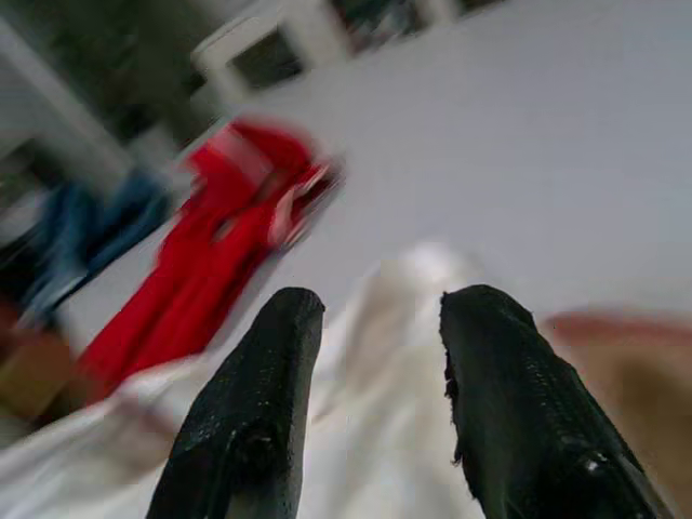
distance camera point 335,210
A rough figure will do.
0.43 m

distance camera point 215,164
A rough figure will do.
0.40 m

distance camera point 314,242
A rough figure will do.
0.41 m

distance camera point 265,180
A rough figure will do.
0.43 m

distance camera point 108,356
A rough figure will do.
0.38 m

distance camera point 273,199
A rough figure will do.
0.43 m

